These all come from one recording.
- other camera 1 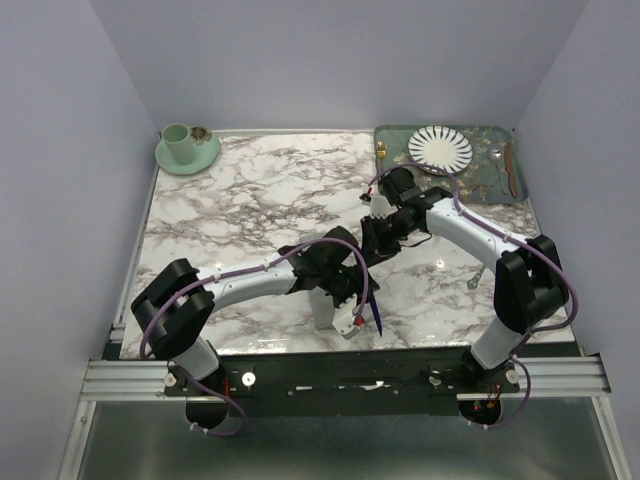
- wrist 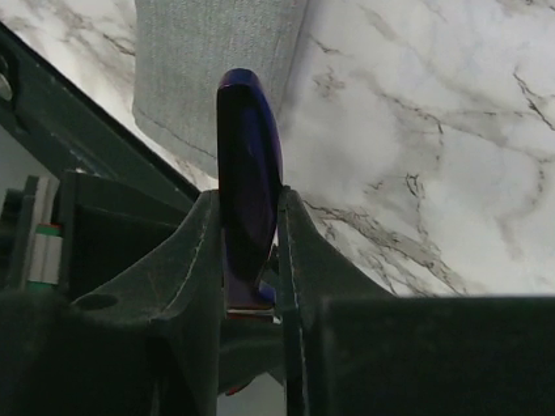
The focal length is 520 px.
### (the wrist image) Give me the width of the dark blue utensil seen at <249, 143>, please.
about 1.7 cm

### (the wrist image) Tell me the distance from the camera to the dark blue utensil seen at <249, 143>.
about 13.3 cm

